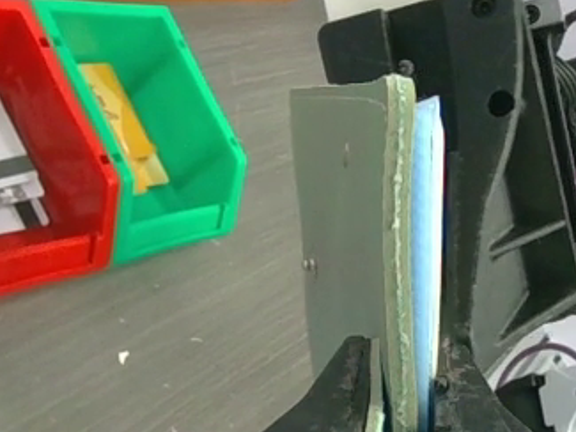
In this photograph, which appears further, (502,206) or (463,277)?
(502,206)

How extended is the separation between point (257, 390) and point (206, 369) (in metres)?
0.049

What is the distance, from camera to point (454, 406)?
0.100 meters

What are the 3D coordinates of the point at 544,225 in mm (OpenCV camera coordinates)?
(78, 3, 223)

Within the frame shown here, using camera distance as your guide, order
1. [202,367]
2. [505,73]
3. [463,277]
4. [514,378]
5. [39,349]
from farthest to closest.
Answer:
[514,378] > [202,367] > [39,349] > [505,73] > [463,277]

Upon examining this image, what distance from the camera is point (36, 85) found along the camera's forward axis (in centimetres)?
53.9

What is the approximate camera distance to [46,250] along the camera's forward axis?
498mm

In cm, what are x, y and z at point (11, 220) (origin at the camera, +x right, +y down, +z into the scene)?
(-17.9, 0.4, 53.9)

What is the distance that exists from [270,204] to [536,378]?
0.289 m

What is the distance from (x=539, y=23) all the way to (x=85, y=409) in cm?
39.8

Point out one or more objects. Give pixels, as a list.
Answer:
- mint card holder (357, 208)

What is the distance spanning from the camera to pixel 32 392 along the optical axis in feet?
1.644

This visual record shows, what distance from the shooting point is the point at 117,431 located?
522 millimetres

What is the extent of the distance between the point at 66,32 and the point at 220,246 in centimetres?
20.2

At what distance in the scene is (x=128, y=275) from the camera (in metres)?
0.587

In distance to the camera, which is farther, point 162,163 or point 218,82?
point 218,82

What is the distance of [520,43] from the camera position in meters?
0.212

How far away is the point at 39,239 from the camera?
54.7cm
